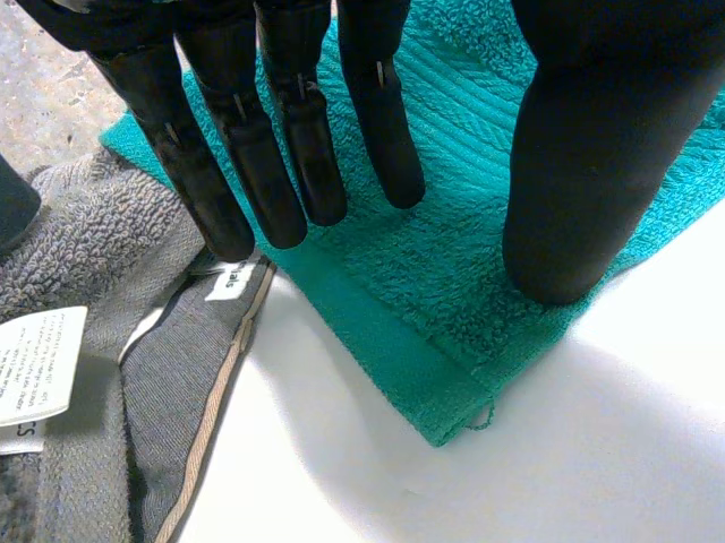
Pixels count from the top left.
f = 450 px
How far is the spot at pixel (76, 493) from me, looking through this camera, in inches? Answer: Maybe 4.4 inches.
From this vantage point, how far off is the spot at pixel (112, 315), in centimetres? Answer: Its depth is about 16.9 centimetres.
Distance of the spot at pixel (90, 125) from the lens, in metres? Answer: Around 0.458 metres.
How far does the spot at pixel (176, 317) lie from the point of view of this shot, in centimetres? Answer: 17.6 centimetres or so.
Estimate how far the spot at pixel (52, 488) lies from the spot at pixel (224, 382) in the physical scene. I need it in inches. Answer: Around 2.0 inches.
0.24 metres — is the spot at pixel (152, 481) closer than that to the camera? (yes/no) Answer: yes
